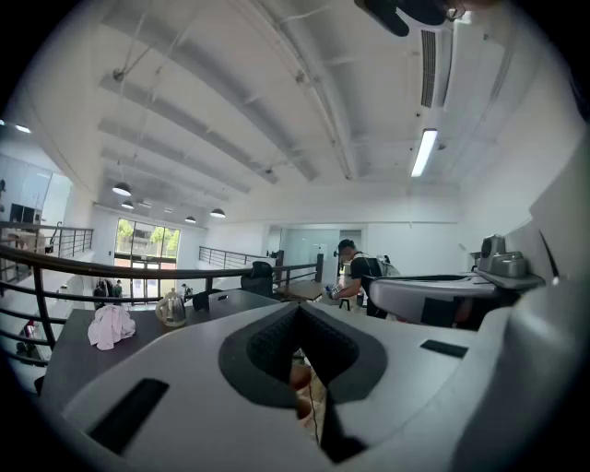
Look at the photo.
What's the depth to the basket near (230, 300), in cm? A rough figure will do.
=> 77 centimeters.
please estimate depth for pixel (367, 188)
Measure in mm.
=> 3489 millimeters.
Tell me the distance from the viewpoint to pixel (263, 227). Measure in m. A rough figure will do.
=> 5.06 meters.
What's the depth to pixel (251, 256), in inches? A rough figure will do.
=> 199 inches.
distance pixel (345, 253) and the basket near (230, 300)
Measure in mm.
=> 1421 millimeters.
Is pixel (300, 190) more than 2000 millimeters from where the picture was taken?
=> Yes.
